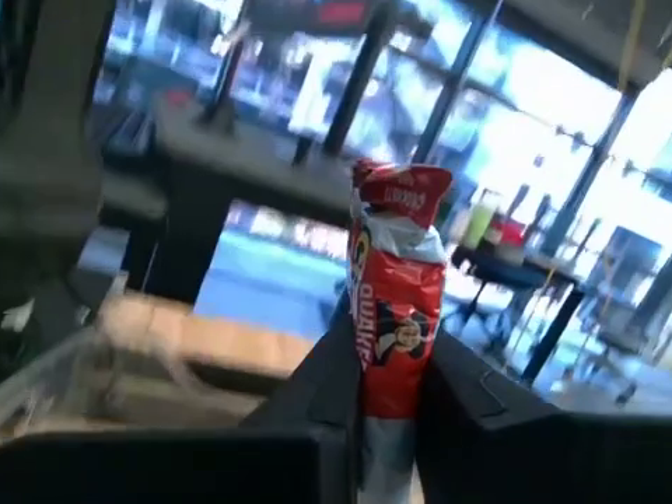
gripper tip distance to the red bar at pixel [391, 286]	31 mm
